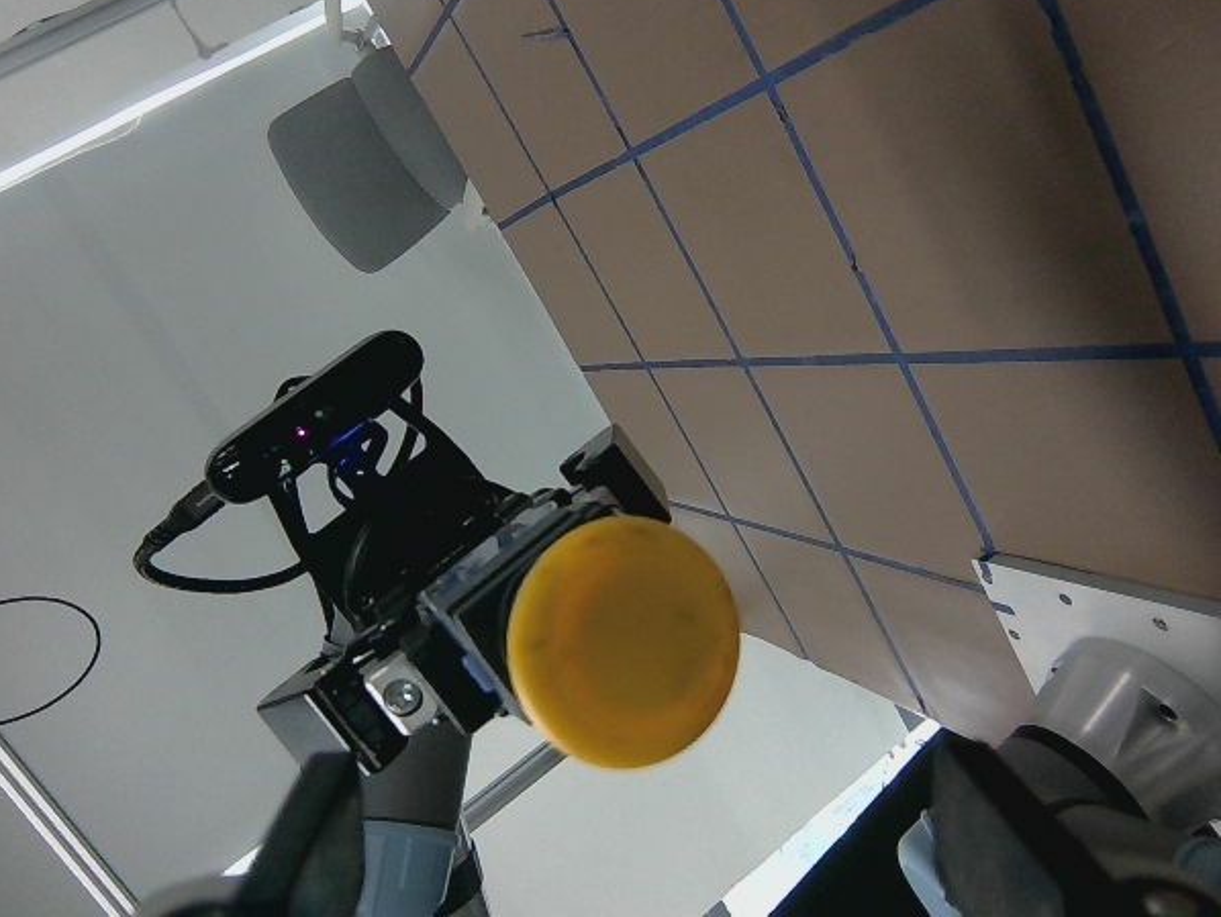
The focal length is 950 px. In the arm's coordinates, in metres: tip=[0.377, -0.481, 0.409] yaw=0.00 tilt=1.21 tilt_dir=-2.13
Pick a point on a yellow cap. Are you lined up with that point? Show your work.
Yellow cap: pixel (623, 625)
Where the gripper would land if lowered vertically: (673, 744)
Gap right in the image ≈ -0.017 m
Gap up in the image ≈ 0.016 m
Image right, in the arm's axes = (cos(yaw), sin(yaw)) = (cos(0.00), sin(0.00)) = (1.000, 0.000)
Image up, in the arm's axes = (-sin(yaw), cos(yaw)) = (0.000, 1.000)
Move = gap right × image right + gap up × image up = -0.017 × (1.000, 0.000) + 0.016 × (0.000, 1.000) = (-0.017, 0.016) m
New position = tip + move = (0.377, -0.481) + (-0.017, 0.016) = (0.360, -0.465) m
Distance to move = √((-0.017)² + 0.016²) = 0.023 m
Lined up (within 0.02 m)? 0.023 ≥ 0.02, so no
